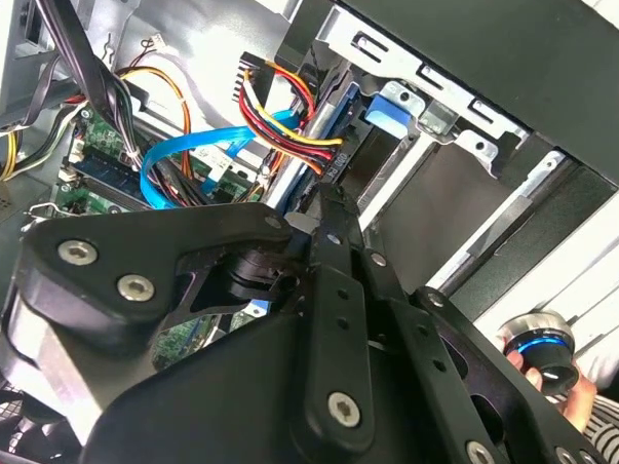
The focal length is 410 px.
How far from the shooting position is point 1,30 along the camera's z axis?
14.3 cm

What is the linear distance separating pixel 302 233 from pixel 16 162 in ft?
1.002

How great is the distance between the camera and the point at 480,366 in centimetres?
10.2

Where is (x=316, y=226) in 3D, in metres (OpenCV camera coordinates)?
(0.002, -0.002, 0.131)

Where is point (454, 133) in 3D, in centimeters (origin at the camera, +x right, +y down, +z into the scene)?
(5.6, -3.8, 15.9)

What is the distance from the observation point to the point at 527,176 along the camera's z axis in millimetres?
152

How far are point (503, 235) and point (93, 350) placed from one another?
0.149 meters

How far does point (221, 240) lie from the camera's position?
94 mm

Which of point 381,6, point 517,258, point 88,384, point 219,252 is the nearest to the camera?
point 88,384

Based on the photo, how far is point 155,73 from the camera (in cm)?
28.0

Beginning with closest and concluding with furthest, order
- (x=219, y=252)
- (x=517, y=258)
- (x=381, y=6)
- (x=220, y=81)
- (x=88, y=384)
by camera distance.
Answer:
(x=88, y=384)
(x=219, y=252)
(x=381, y=6)
(x=517, y=258)
(x=220, y=81)

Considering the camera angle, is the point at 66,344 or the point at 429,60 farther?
the point at 429,60

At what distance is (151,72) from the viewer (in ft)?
0.917

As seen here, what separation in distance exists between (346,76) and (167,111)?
0.181 meters

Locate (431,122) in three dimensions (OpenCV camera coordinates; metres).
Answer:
(0.048, -0.043, 0.162)

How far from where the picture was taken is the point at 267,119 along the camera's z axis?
166mm

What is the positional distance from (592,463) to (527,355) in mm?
343

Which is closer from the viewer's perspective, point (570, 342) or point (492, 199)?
point (492, 199)

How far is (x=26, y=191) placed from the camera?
1.083 feet

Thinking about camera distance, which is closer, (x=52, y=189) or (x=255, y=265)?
(x=255, y=265)

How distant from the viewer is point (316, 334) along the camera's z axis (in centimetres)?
7.6

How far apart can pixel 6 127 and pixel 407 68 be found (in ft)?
0.753
